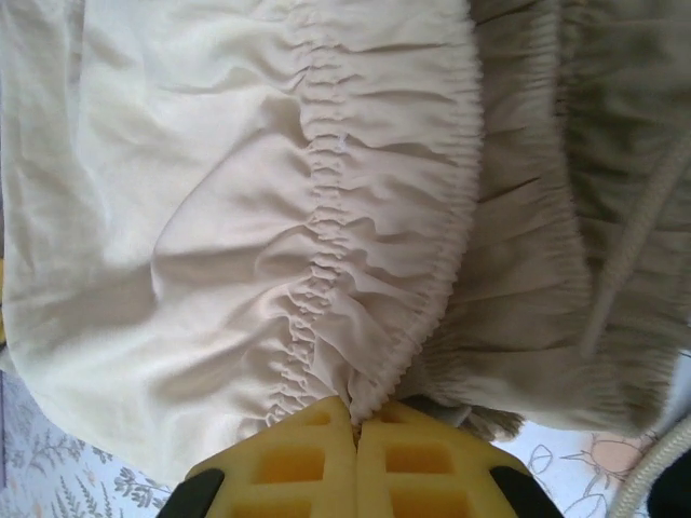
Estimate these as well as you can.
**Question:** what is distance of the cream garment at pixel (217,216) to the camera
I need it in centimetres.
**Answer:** Approx. 14.7 cm

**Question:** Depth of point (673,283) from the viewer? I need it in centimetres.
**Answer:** Approx. 10.5 cm

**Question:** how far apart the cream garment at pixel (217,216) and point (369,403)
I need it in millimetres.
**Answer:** Approx. 91 mm

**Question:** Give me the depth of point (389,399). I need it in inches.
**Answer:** Approx. 3.4 in

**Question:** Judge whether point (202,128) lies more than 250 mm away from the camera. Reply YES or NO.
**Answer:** NO

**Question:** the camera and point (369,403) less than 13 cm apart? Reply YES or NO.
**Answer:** YES

